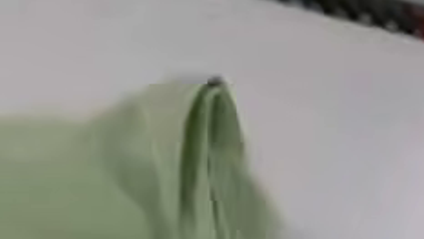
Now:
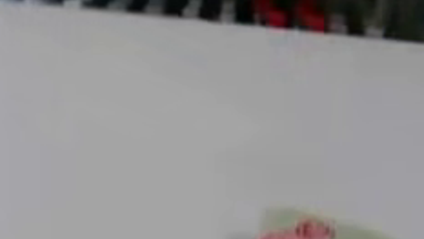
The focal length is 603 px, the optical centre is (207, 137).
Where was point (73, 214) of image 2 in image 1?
out of view
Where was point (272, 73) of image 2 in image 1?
out of view
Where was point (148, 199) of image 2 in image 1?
out of view
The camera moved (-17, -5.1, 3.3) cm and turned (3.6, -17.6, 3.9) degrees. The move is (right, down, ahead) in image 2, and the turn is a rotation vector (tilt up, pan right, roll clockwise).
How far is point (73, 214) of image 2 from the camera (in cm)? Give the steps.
Same point in image 1: out of view, so can't triangulate
Depth ≈ 31.8 cm
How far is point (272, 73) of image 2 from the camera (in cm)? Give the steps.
Same point in image 1: out of view, so can't triangulate
Depth ≈ 48.0 cm
